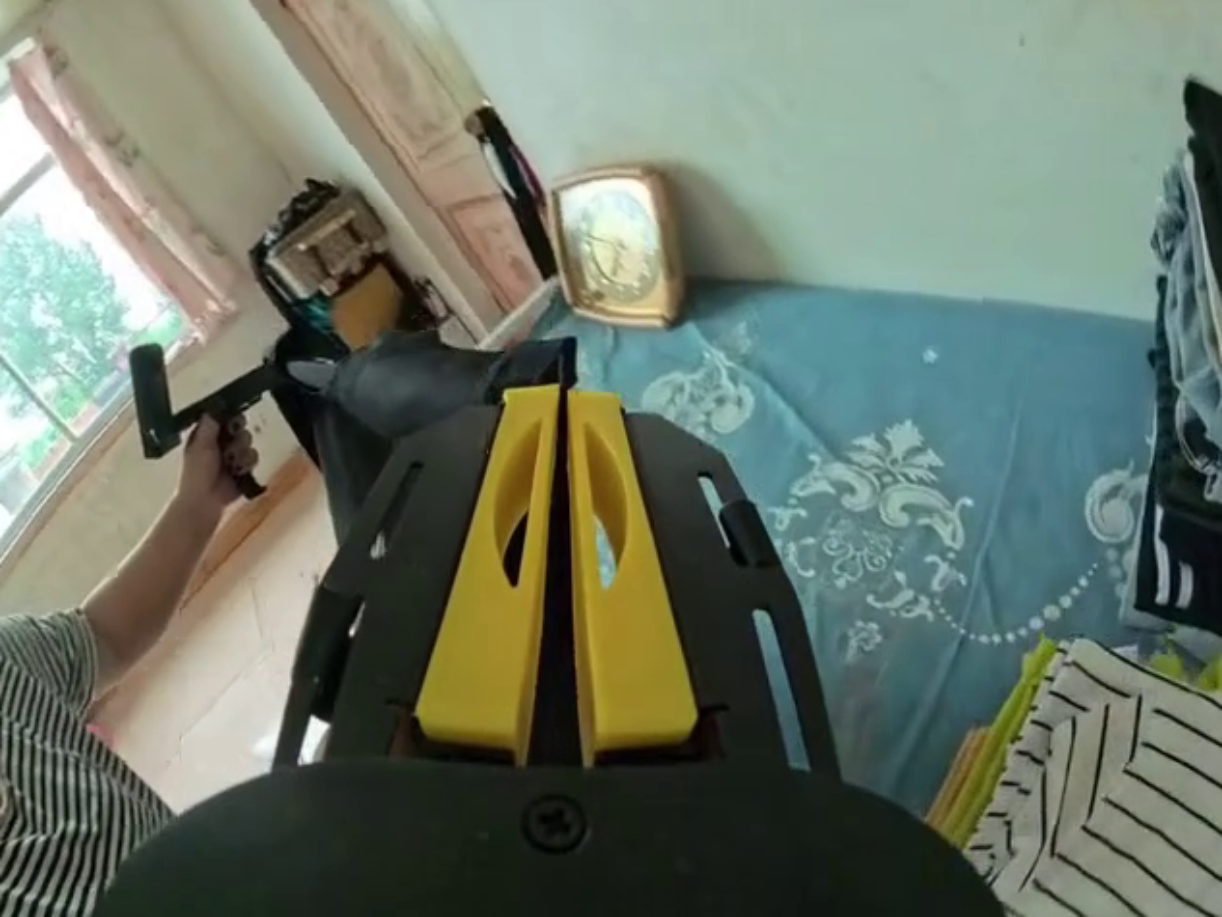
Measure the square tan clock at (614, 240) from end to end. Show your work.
Physical span ≈ 41.7 cm
Edge pixels: (603, 168), (628, 325)
Apparent span = √((628 − 603)² + (325 − 168)²) = 159 px
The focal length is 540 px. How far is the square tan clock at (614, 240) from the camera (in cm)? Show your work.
Depth = focal length × physical span / apparent span = 540 × 41.7 / 159 = 141.6 cm
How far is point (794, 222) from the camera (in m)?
1.066
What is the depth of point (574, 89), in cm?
121.3
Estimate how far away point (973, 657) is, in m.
0.479
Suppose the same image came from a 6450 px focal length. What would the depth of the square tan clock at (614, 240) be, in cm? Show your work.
Depth = focal length × physical span / apparent span = 6450 × 41.7 / 159 = 1691.6 cm
